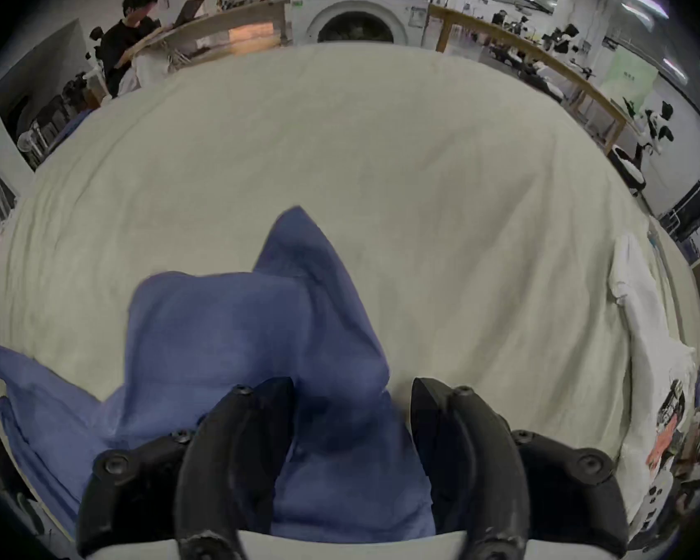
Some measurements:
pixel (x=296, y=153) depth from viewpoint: 0.176 m
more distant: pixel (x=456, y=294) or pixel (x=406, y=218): pixel (x=406, y=218)
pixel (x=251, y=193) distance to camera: 0.158 m
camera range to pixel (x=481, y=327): 0.124 m
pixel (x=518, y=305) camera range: 0.129 m
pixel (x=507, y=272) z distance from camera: 0.138 m
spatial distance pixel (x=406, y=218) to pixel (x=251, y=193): 0.115 m
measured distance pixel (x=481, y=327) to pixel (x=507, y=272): 0.047 m
